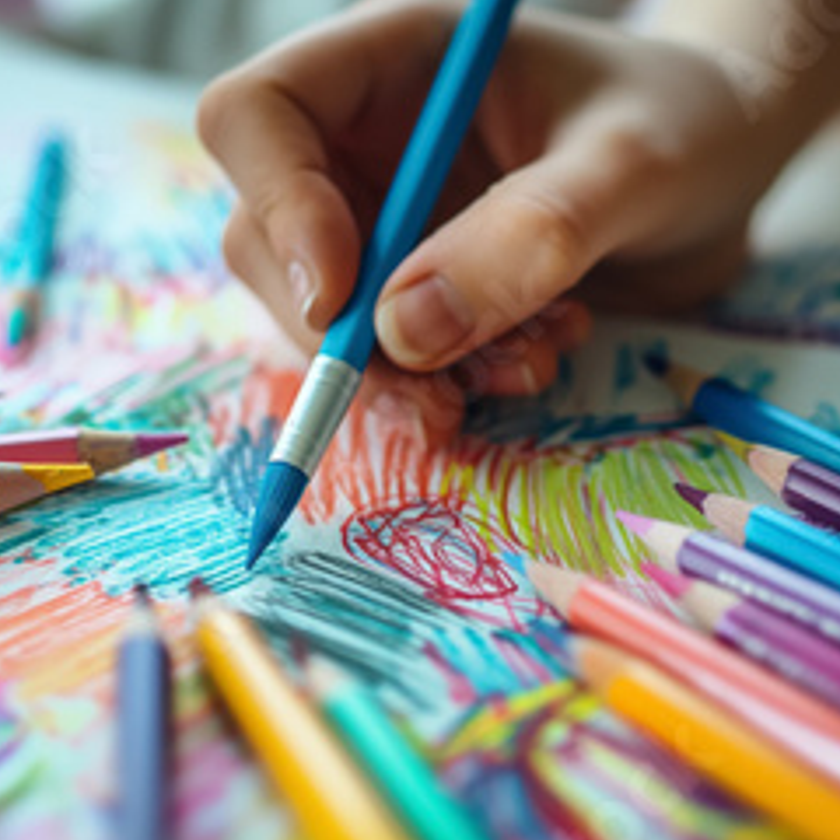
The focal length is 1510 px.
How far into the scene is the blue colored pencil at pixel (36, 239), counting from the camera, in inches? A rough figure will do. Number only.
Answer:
10
